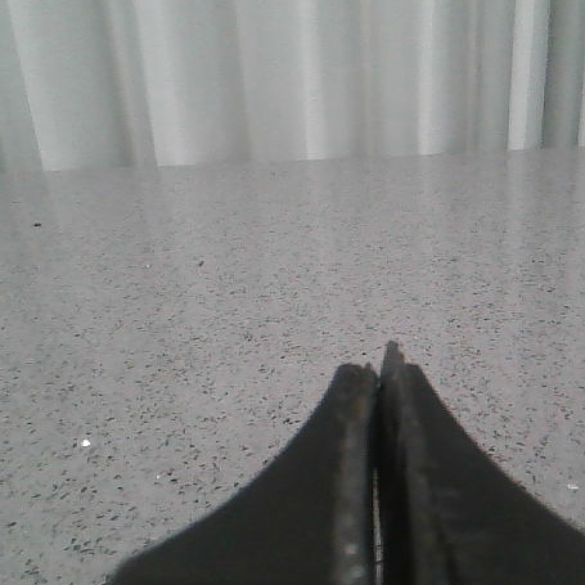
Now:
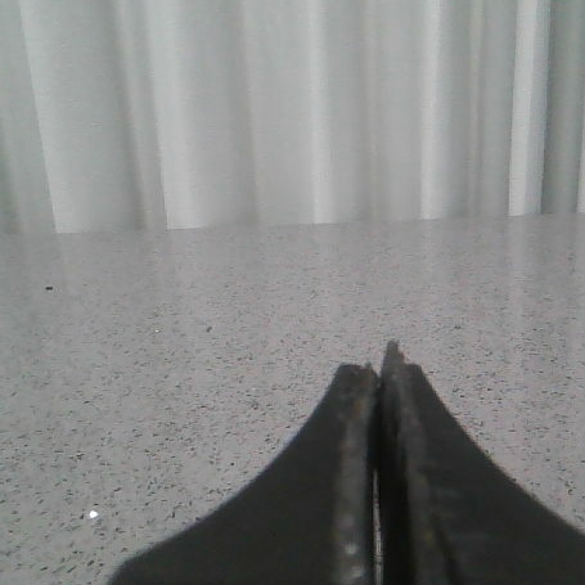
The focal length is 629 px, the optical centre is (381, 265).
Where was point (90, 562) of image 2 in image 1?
[83, 489]
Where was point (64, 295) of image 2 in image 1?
[53, 231]
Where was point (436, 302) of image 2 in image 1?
[432, 236]
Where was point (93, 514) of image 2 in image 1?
[85, 443]
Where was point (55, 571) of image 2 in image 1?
[48, 498]
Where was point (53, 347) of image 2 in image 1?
[42, 283]
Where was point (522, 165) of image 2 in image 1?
[522, 96]
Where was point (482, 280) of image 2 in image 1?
[480, 214]
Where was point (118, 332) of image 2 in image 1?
[109, 267]
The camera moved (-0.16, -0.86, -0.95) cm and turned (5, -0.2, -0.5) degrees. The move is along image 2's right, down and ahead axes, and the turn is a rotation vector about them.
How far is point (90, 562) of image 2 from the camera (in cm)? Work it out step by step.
Match in image 1: (83, 489)
Lens distortion: small
Corrected for the turn = (83, 489) rotated by (-5, 0.2, 0.5) degrees = (73, 550)
Parallax in x = 73 − 90 = -17 px
Pixels from centre = 73 − 381 = -308 px
Depth = (focal length × move right − pixels from centre × move ahead) ÷ parallax = (629 × (-0.16) − (-308) × (-0.95)) ÷ (-17) = (-100.64 − 292.6) ÷ (-17) = -393.24 ÷ (-17) = 23.1 cm
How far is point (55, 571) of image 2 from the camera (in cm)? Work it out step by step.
Match in image 1: (48, 498)
Lens distortion: small
Corrected for the turn = (48, 498) rotated by (-5, 0.2, 0.5) degrees = (36, 559)
Parallax in x = 36 − 55 = -19 px
Pixels from centre = 36 − 381 = -345 px
Depth = (focal length × move right − pixels from centre × move ahead) ÷ parallax = (629 × (-0.16) − (-345) × (-0.95)) ÷ (-19) = (-100.64 − 327.75) ÷ (-19) = -428.39 ÷ (-19) = 22.5 cm
